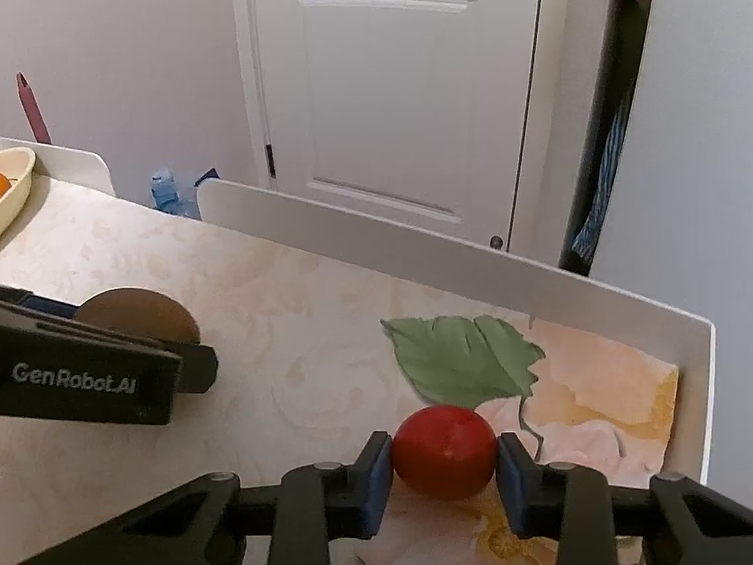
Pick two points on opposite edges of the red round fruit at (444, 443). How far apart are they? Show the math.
True span ≈ 2.7 cm
Opposite edges: (444, 405), (444, 499)
Apparent span = 499 − 405 = 94 px
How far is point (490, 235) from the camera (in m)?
1.285
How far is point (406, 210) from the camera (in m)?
1.343
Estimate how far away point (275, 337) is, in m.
0.215
